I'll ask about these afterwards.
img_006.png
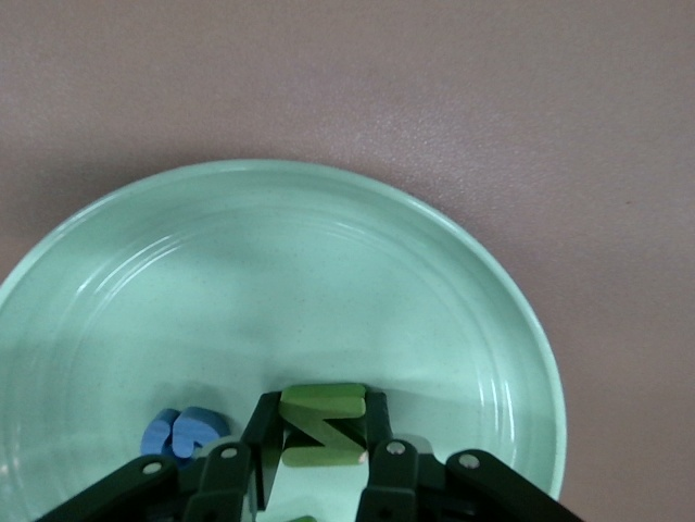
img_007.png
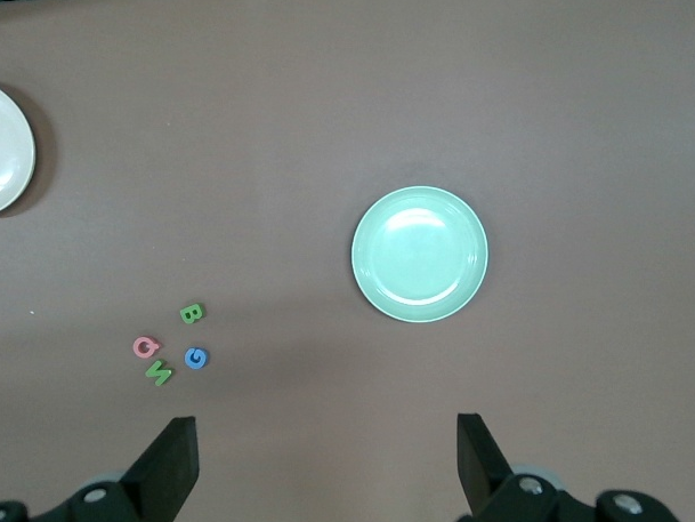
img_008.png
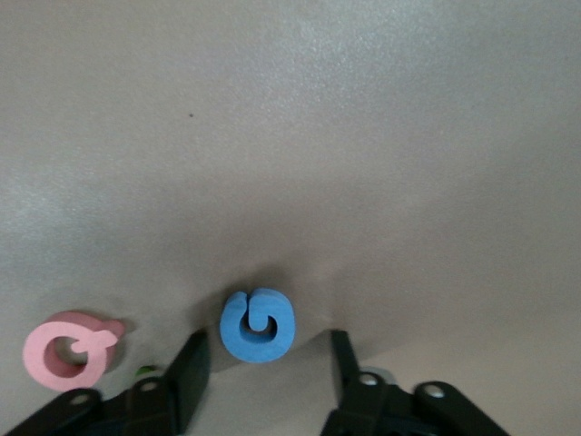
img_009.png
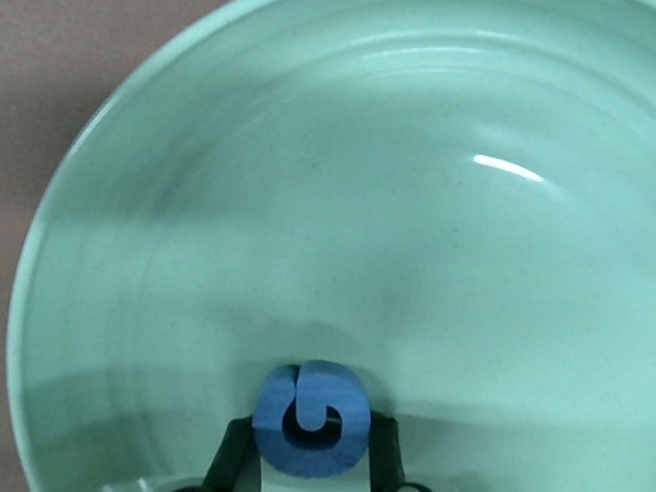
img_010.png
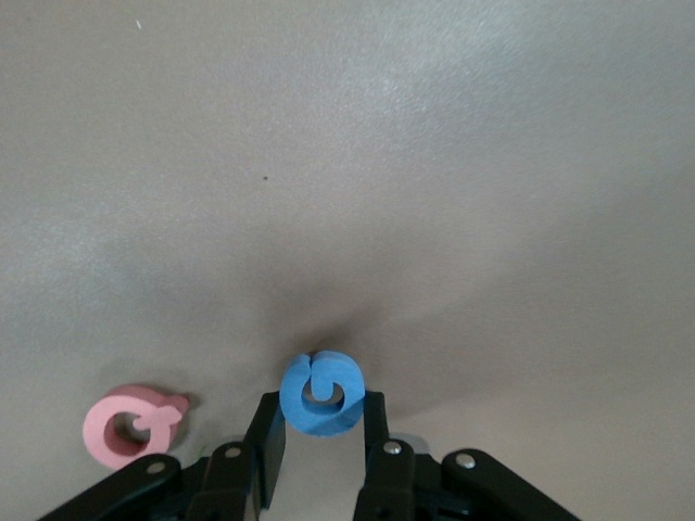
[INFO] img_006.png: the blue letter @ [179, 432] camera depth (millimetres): 152
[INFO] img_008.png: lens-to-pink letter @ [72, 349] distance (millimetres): 148
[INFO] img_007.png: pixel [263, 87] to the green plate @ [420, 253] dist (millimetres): 337
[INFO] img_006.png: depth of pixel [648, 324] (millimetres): 162
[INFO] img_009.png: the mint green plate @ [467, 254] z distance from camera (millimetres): 144
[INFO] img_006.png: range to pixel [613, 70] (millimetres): 144
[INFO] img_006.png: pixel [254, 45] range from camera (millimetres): 139
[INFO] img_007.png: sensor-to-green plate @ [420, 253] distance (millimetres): 659
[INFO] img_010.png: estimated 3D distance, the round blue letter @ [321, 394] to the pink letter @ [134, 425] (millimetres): 74
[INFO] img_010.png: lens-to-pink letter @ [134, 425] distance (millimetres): 158
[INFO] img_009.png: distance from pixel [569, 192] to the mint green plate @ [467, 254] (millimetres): 29
